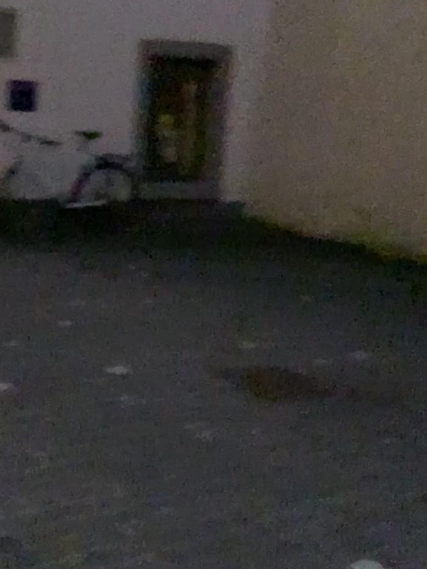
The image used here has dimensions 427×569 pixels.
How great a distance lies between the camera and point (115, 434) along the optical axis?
380cm

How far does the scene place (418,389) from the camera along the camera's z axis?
4.46 metres

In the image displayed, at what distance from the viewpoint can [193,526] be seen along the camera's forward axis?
3053 millimetres

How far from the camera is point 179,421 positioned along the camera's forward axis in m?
3.97

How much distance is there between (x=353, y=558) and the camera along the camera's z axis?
2.88 meters
